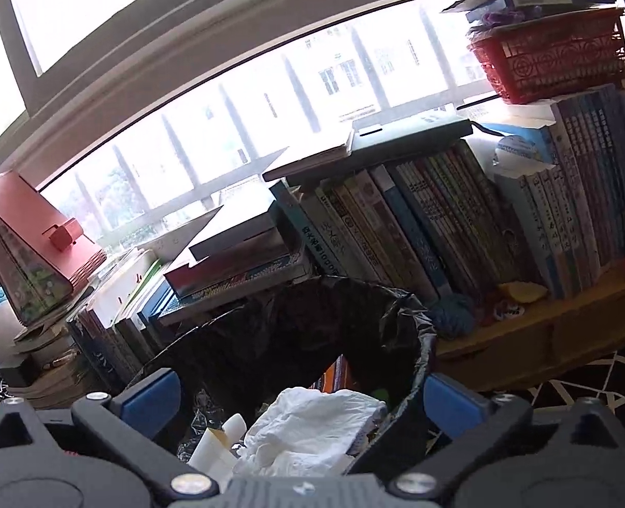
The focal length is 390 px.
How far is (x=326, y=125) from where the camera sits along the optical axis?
0.590 meters

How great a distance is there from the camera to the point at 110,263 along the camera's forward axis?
1.890 ft

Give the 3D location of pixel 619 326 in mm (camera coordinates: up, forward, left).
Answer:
(-83, 376, -395)

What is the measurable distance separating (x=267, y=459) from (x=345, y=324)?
0.145 metres

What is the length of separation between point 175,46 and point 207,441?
48.8cm

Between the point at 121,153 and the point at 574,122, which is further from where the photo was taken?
the point at 121,153

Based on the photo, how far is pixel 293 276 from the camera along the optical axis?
40.6 cm

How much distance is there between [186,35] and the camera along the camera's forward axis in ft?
1.474

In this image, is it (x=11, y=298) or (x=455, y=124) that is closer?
(x=455, y=124)

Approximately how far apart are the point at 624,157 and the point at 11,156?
0.928m

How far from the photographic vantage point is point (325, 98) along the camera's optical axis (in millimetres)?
572

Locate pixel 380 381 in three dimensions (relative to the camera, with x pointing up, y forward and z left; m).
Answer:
(-0.103, 0.300, -0.055)

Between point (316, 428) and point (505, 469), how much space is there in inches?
7.46

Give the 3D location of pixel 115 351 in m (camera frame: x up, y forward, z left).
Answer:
(-0.123, 0.448, 0.258)

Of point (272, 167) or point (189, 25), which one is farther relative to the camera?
point (189, 25)

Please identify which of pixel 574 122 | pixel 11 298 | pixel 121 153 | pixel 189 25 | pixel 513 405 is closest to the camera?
pixel 513 405

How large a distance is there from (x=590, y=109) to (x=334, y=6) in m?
0.334

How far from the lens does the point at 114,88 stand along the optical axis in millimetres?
487

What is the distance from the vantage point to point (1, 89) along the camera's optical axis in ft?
1.773

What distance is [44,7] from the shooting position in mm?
450

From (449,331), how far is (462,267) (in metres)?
0.079

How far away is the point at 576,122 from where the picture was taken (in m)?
0.331

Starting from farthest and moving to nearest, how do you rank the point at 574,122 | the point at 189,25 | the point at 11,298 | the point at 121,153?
the point at 121,153 > the point at 11,298 > the point at 189,25 > the point at 574,122
